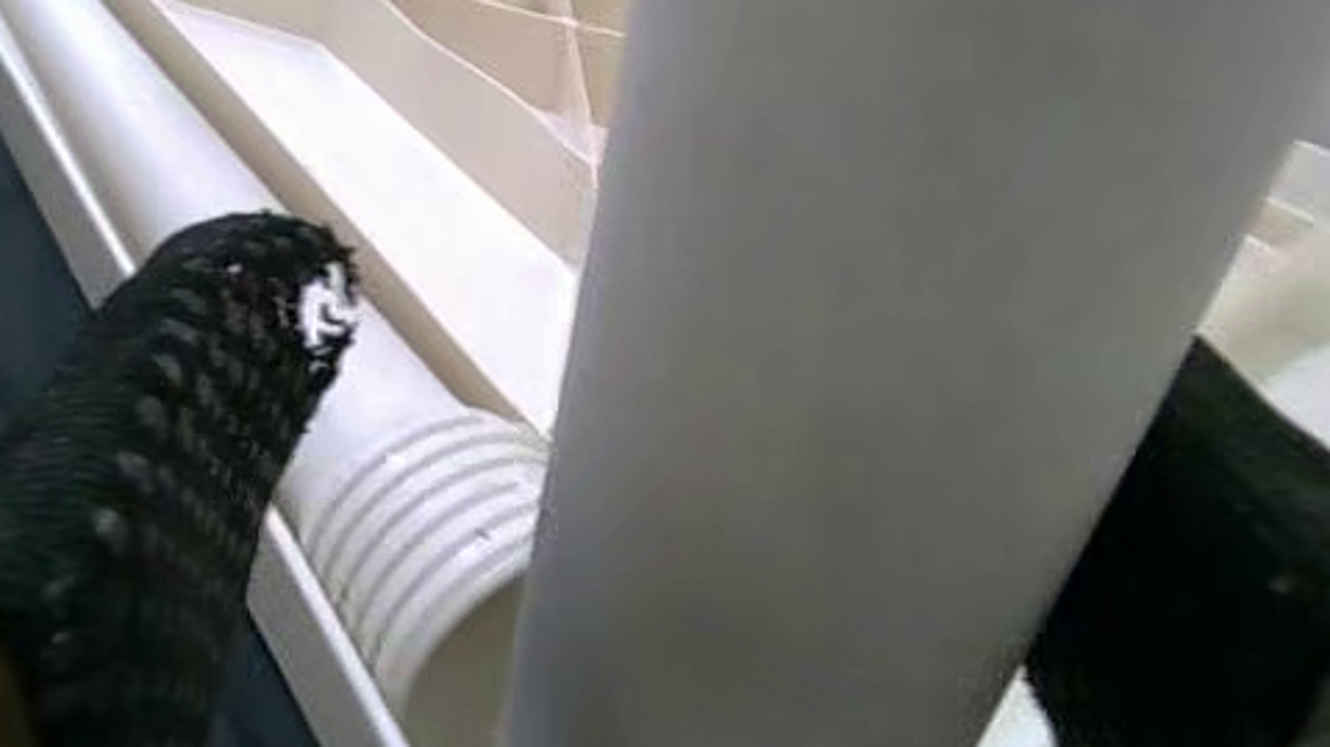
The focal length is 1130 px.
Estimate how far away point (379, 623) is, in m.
0.154
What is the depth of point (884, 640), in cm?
6.8
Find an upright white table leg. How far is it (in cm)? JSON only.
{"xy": [931, 120], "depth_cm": 5.5}
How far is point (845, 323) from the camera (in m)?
0.060
